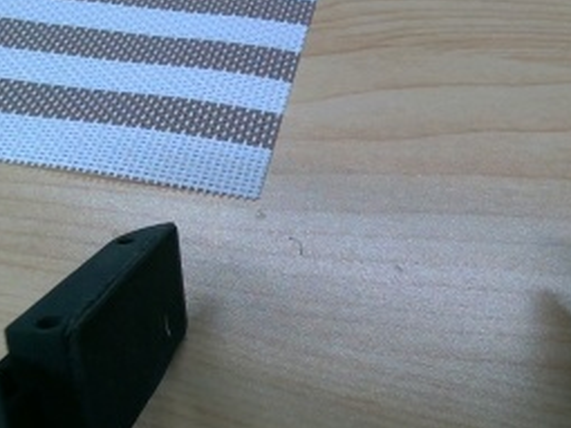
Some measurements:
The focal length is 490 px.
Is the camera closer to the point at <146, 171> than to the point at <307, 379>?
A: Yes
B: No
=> B
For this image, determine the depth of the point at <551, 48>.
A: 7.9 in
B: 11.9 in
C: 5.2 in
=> C
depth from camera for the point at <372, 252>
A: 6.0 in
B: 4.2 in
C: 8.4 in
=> B
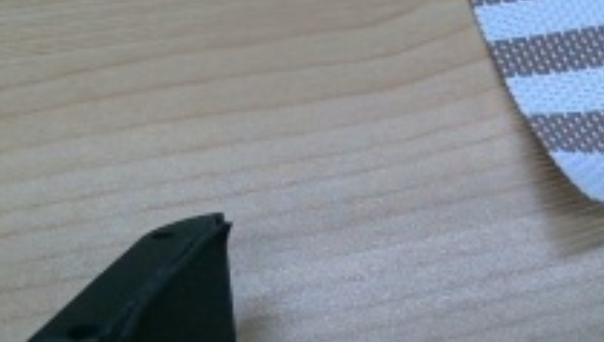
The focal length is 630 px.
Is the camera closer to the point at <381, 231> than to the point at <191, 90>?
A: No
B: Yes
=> B
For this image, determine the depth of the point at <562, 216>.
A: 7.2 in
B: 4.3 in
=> B
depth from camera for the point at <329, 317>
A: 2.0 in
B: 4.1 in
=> B
